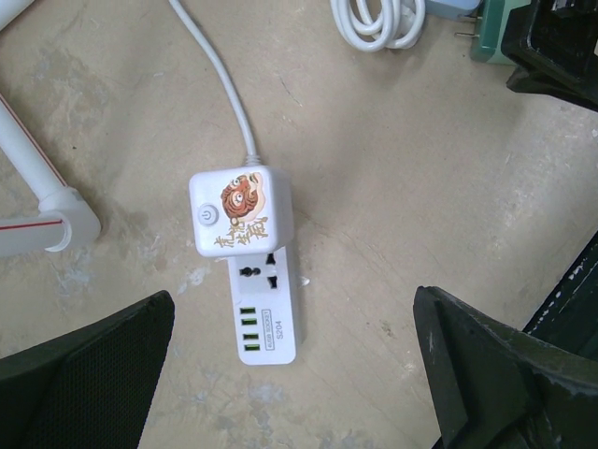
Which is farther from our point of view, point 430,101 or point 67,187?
point 67,187

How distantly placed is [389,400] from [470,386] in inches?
10.98

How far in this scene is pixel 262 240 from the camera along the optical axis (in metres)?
0.256

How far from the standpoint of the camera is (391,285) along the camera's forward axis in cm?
33.7

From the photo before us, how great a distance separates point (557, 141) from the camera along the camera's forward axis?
304mm

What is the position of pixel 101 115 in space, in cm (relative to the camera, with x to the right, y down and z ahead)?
(-17.5, -9.7, 36.5)

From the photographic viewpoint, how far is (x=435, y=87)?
315 mm

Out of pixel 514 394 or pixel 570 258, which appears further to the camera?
pixel 570 258

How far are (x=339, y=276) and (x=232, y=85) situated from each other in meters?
0.185

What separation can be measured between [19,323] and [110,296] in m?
0.102

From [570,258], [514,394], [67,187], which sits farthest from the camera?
[67,187]

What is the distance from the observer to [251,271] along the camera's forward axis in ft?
1.067

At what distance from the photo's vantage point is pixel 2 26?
14.16 inches

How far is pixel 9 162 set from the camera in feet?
1.262

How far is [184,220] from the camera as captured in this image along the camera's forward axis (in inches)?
14.23

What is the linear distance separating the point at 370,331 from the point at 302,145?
16.9 centimetres

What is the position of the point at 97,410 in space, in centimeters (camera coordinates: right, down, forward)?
(-4.7, 4.3, 9.5)

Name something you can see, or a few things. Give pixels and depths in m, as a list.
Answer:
- white cube adapter (240, 210): 0.257 m
- white power strip (263, 313): 0.326 m
